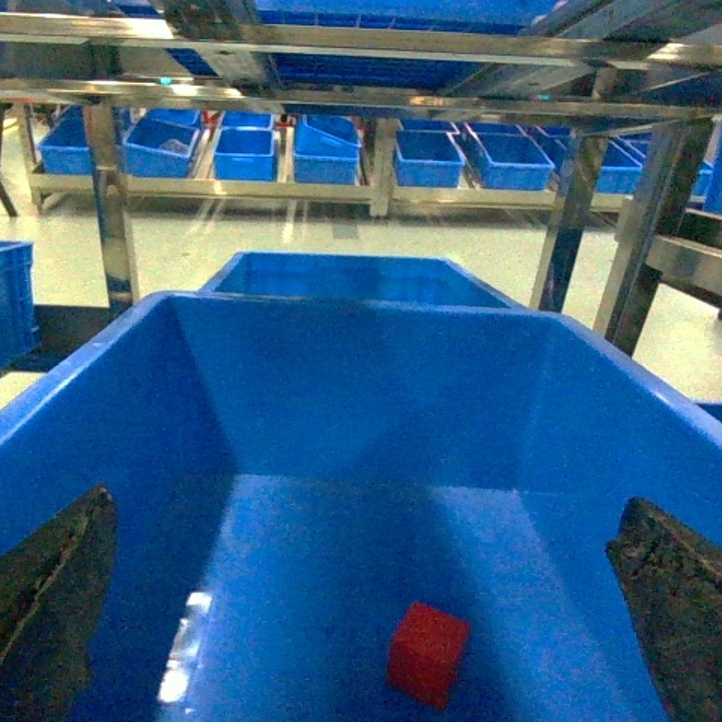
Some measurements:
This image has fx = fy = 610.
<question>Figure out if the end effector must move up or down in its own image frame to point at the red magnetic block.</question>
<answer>Down</answer>
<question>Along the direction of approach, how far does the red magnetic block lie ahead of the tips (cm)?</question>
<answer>13.2 cm</answer>
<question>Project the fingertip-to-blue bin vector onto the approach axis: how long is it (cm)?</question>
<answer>37.8 cm</answer>
